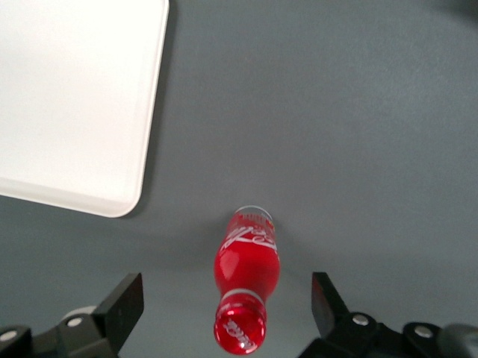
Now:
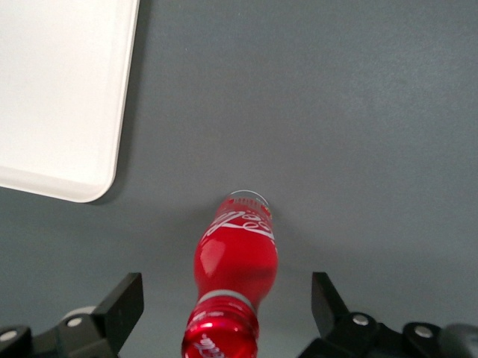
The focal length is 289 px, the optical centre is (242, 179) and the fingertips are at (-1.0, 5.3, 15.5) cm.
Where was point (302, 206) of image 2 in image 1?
[301, 219]
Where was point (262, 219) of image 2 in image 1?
[267, 233]
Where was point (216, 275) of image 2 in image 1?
[233, 278]
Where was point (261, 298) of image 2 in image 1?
[267, 297]
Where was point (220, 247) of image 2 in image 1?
[236, 257]
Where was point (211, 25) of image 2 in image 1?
[223, 67]
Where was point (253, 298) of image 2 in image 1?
[262, 296]
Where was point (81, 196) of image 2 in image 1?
[111, 211]
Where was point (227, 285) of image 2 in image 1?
[243, 286]
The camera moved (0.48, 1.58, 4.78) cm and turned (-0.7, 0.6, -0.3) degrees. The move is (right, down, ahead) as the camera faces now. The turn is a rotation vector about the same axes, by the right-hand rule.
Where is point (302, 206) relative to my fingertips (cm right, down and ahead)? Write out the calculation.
Same point in image 1: (301, 219)
Lens distortion: small
Corrected for the turn = (301, 219) rotated by (0.7, -0.6, 0.3) degrees = (298, 216)
Shift in y = 216 - 206 = 10 px
Pixels from centre = 216 - 179 = 37 px
Depth = (focal length * move down - pixels from centre * move ahead) / shift = (289 * 1.58 - 37 * 4.78) / 10 = (456.62 - 176.86) / 10 = 279.76 / 10 = 28.0 cm
Right of the camera = (x - centre x) * depth / focal length = (302 - 242) * 28.0 / 289 = 5.8 cm
Down from the camera = (y - centre y) * depth / focal length = (206 - 179) * 28.0 / 289 = 2.6 cm
From the fingertips = (right, down, depth) - fingertips = (5.8, 2.6, 28.0) - (-1.0, 5.3, 15.5) = (6.8, -2.7, 12.5) cm
Between the fingers? no
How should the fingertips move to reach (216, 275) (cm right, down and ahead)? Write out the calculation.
Same point in image 1: (233, 278)
Lens distortion: small
Corrected for the turn = (233, 278) rotated by (0.7, -0.6, 0.3) degrees = (230, 274)
Shift in x = 230 - 216 = 14 px
Pixels from centre = 230 - 242 = -12 px
Depth = (focal length * move right - pixels from centre * move ahead) / shift = (289 * 0.48 - (-12) * 4.78) / 14 = (138.72 - (-57.36)) / 14 = 196.08 / 14 = 14.0 cm
Right of the camera = (x - centre x) * depth / focal length = (216 - 242) * 14.0 / 289 = -1.3 cm
Down from the camera = (y - centre y) * depth / focal length = (275 - 179) * 14.0 / 289 = 4.7 cm
From the fingertips = (right, down, depth) - fingertips = (-1.3, 4.7, 14.0) - (-1.0, 5.3, 15.5) = (-0.3, -0.6, -1.5) cm
Between the fingers? yes
